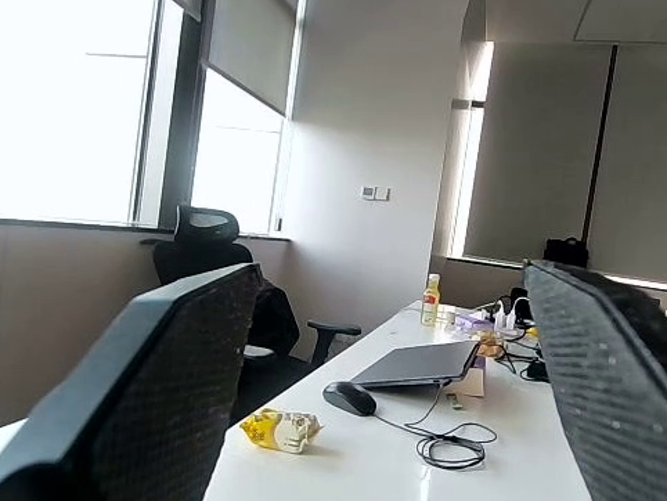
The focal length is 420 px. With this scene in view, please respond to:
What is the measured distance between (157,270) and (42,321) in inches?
13.58

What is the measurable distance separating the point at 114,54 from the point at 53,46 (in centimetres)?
22.5

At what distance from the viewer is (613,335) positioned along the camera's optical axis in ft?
0.20

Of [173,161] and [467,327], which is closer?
[467,327]

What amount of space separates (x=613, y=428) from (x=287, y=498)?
0.50 meters

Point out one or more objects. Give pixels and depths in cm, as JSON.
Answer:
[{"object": "yellow wrapper", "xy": [280, 431], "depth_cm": 56.9}]

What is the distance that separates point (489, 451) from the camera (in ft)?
2.08

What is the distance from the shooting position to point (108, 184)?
1.63m

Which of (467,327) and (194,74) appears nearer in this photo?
(467,327)

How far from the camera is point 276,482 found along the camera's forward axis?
0.51 meters

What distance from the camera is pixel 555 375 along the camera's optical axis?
7.9cm

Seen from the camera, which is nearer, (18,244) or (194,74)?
(18,244)

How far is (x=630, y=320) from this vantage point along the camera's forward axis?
5.9 centimetres

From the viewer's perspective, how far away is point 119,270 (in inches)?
57.95

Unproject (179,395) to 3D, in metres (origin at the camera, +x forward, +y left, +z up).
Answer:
(0.070, 0.024, -0.023)

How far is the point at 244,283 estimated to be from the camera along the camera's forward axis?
0.308 ft

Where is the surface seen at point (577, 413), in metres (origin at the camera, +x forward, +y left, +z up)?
(0.070, -0.043, -0.029)

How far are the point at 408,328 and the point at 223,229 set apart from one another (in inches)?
34.09
